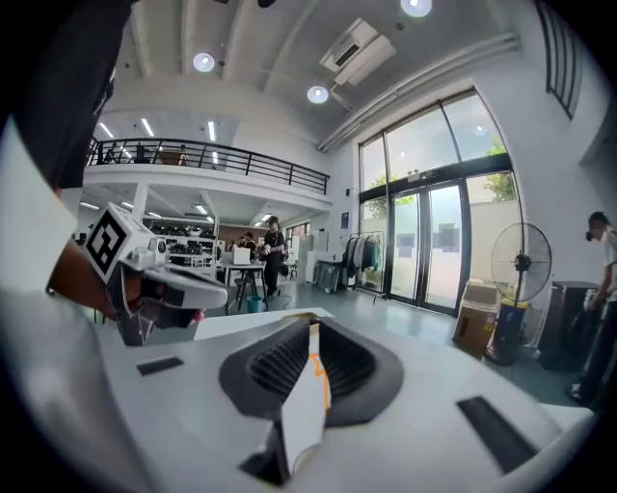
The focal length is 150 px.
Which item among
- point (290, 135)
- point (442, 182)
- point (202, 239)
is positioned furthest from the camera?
point (290, 135)

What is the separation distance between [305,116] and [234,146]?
2.913 meters

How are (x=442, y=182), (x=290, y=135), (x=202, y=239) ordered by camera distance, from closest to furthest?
(x=442, y=182), (x=202, y=239), (x=290, y=135)

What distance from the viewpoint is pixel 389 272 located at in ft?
10.416

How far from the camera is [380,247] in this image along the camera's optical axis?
3052mm

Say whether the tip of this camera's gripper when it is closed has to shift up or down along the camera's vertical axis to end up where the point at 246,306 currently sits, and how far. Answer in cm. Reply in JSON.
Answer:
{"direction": "down", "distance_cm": 104.8}

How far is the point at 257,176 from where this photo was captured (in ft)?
12.682

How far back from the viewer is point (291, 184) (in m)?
4.429

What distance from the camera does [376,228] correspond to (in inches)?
142.99

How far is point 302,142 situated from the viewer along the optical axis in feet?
15.178

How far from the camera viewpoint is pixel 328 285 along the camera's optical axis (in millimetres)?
3800

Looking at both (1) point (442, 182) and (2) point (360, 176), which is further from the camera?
(2) point (360, 176)

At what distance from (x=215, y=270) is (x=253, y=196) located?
7.265ft

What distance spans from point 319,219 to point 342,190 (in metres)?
1.471

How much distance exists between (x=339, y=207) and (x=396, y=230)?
1932mm

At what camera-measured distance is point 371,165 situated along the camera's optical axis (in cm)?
386.0

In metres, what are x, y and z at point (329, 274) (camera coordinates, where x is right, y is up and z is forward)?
(0.435, -0.819, 3.829)

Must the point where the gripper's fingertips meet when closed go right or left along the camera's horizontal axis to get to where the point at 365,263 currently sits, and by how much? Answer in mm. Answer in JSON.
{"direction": "right", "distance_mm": 1200}

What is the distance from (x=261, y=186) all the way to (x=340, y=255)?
117.18 inches

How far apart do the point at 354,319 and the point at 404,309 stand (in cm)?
116.8

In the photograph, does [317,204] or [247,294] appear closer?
[247,294]

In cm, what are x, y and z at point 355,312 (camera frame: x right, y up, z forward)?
(77.7, -125.5, 247.8)

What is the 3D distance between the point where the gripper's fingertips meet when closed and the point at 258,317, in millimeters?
651

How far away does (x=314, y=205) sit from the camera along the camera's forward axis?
4.546m

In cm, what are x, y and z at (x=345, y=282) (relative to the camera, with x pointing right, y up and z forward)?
(90.4, -106.1, 390.3)

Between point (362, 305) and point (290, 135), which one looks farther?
point (290, 135)

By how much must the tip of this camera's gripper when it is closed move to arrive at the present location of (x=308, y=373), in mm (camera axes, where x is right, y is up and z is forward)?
(-4, -309, 223)
